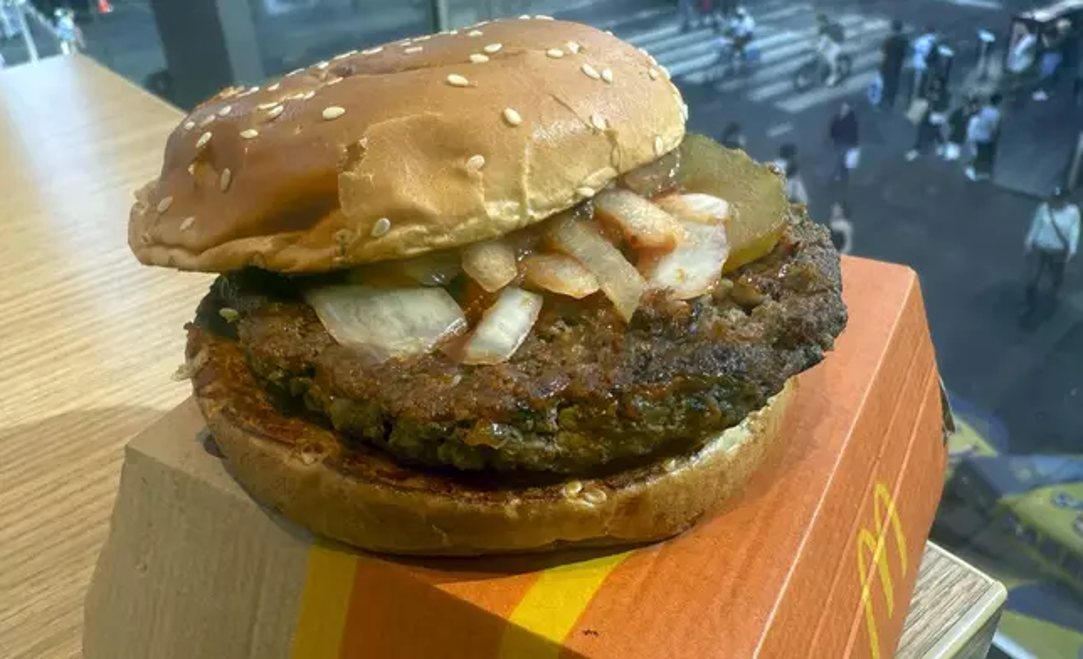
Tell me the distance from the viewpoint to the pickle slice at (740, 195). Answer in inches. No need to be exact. 11 inches
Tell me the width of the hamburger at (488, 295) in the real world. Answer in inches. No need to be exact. 5 inches
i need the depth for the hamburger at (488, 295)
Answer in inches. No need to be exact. 10 inches
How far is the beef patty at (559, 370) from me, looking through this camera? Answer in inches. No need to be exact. 9 inches
